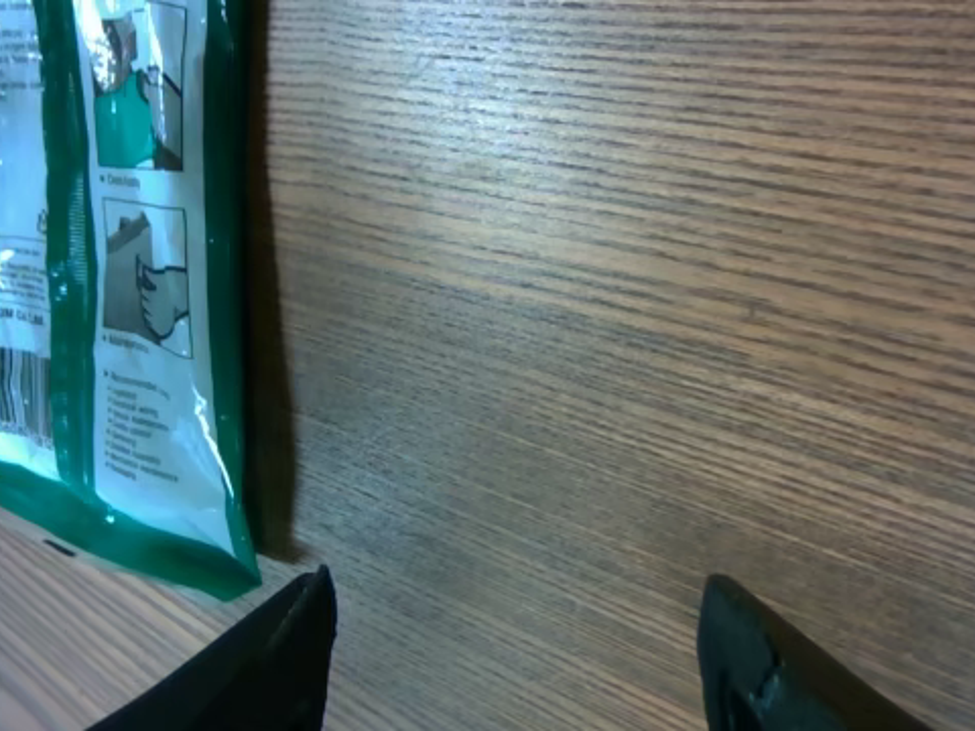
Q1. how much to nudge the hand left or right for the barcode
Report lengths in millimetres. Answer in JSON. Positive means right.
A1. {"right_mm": -169}

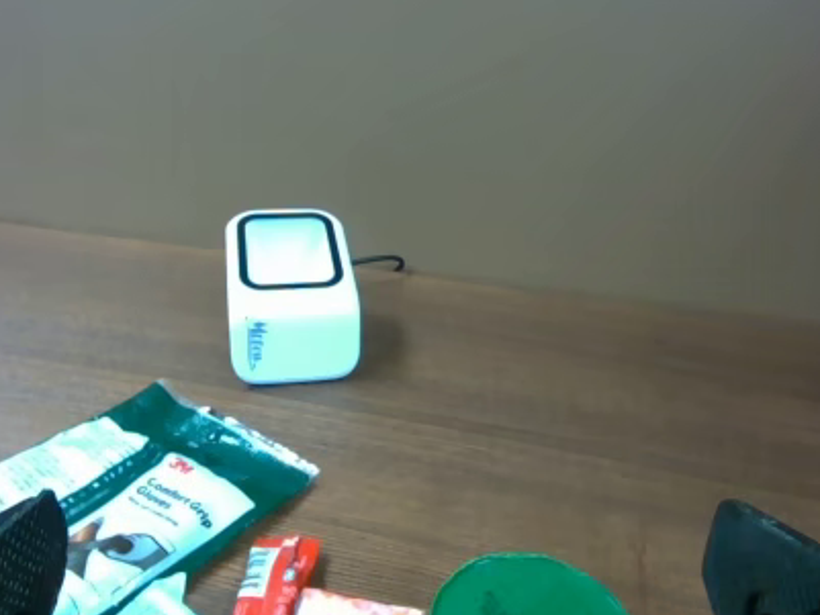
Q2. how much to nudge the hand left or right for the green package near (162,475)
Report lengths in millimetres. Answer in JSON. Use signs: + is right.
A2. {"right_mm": -122}

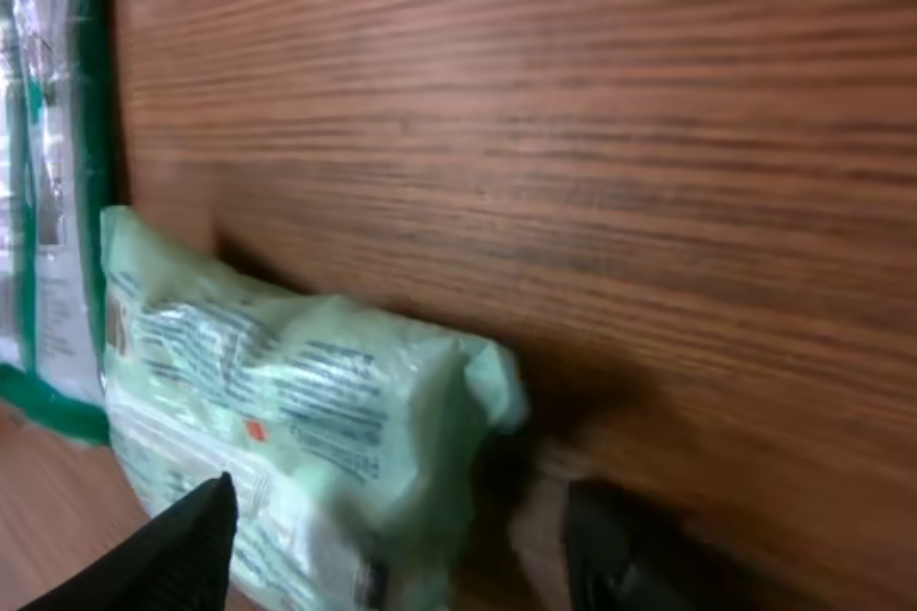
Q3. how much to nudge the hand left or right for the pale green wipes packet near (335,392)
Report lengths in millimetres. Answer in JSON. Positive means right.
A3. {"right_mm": -11}

